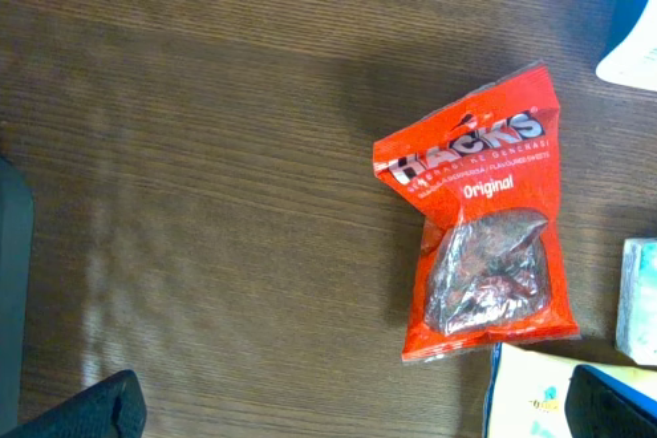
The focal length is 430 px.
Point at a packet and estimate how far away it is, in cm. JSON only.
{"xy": [470, 163], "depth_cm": 22.5}
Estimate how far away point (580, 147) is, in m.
0.269
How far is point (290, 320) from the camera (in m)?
0.295
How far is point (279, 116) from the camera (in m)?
0.279
